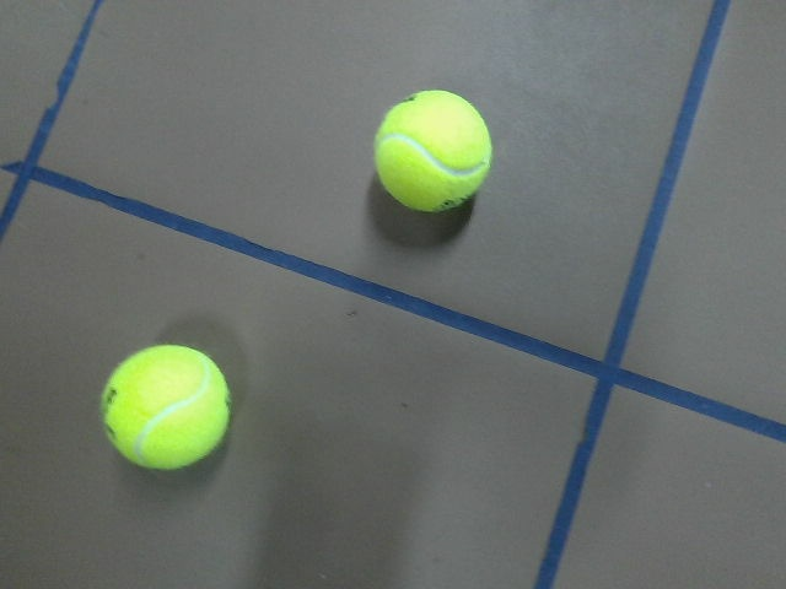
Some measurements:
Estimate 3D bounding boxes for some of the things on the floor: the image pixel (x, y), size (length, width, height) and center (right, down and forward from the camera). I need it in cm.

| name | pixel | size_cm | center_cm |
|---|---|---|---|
| yellow tennis ball | [165, 406] | [6.2, 5.9, 6.8] | [-11.8, 6.2, 32.0] |
| yellow tennis ball | [434, 150] | [6.0, 5.8, 6.8] | [2.4, -7.4, 32.4] |

